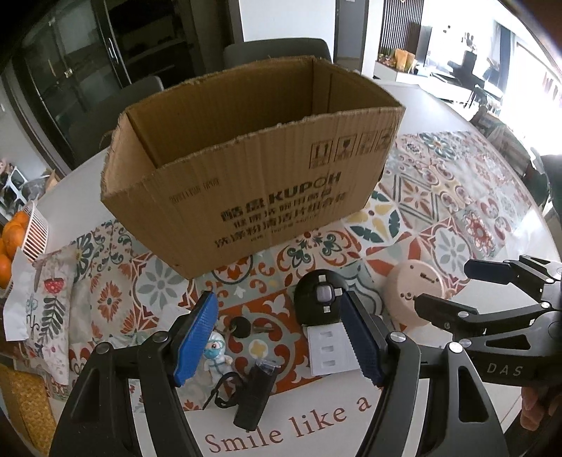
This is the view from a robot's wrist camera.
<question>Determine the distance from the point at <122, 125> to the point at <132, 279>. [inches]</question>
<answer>7.4 in</answer>
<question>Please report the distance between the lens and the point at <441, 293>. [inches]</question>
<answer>6.6 in</answer>
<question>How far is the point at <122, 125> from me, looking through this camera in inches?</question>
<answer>5.8 in</answer>
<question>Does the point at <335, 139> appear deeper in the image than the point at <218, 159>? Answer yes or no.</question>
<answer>yes</answer>
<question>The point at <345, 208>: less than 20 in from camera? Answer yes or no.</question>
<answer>yes</answer>
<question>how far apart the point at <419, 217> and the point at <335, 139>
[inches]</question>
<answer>7.9 in</answer>
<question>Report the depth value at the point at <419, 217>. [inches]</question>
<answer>10.0 in</answer>
